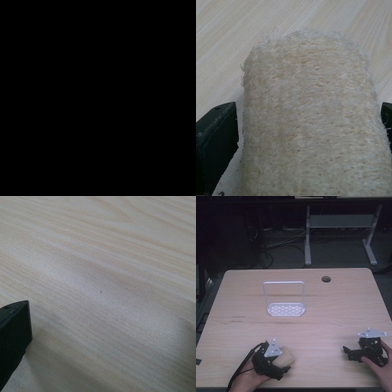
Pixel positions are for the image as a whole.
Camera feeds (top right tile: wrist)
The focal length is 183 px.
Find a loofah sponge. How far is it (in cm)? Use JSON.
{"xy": [315, 126], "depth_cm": 6.0}
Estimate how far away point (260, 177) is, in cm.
5.9
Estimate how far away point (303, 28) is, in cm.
15.2
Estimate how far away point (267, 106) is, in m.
0.07
